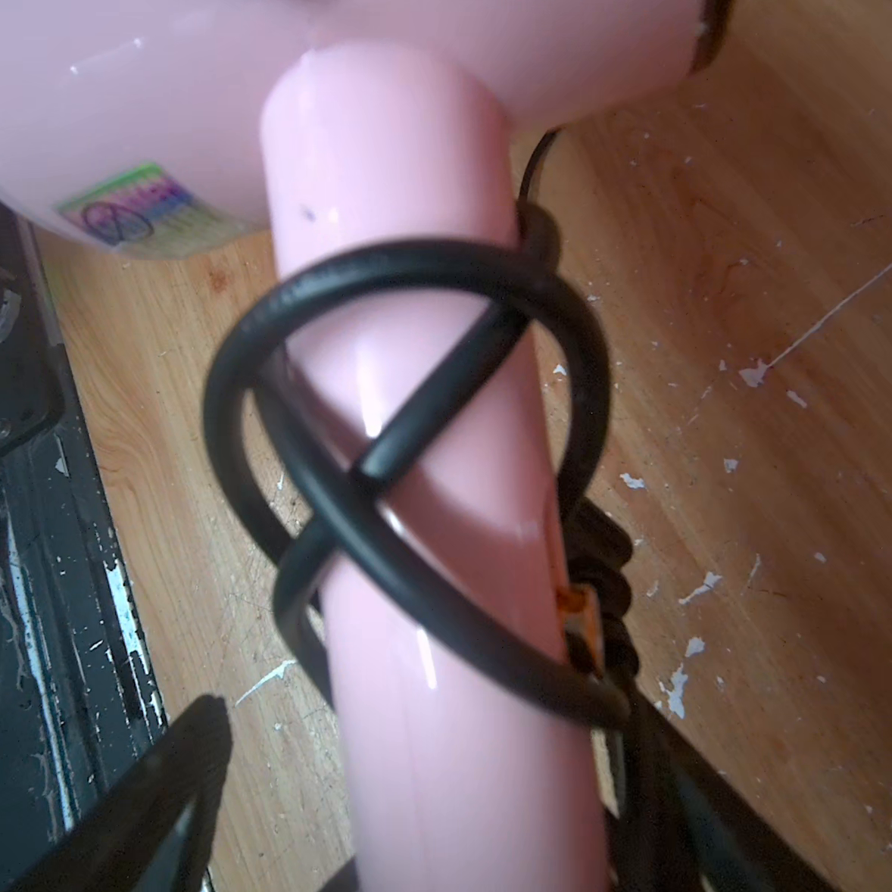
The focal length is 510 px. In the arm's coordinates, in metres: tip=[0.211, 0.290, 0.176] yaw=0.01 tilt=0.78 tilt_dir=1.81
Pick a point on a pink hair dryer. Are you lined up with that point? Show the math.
Pink hair dryer: pixel (164, 118)
Spot straight below the gripper: (422, 721)
Offset right in the picture ~ -0.026 m
Offset up in the picture ~ 0.081 m
Picture right, in the arm's axes = (cos(yaw), sin(yaw)) = (cos(0.01), sin(0.01)) = (1.000, 0.010)
Picture up, in the arm's axes = (-sin(yaw), cos(yaw)) = (-0.010, 1.000)
Move = offset right * picture right + offset up * picture up = -0.026 * (1.000, 0.010) + 0.081 * (-0.010, 1.000) = (-0.027, 0.081) m
Goal = tip + move = (0.211, 0.290) + (-0.027, 0.081) = (0.184, 0.371) m
Length of the move = sqrt((-0.027)**2 + 0.081**2) = 0.085 m
Lined up (within 0.02 m)? 0.085 >= 0.02, so no
